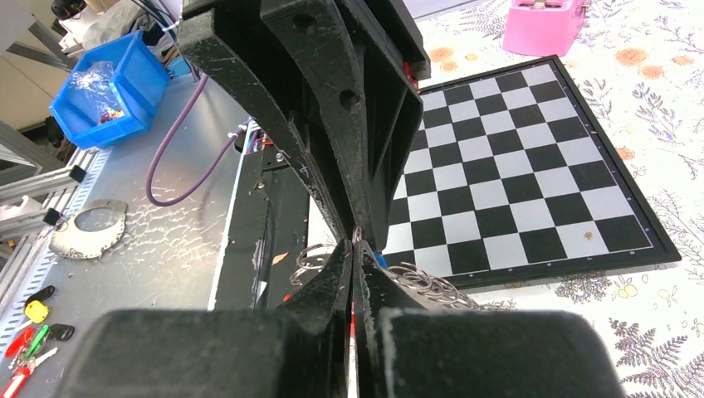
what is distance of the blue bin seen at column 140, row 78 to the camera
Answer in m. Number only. 0.750
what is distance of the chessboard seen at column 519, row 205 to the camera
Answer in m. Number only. 0.383
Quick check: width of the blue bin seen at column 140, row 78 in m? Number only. 0.241
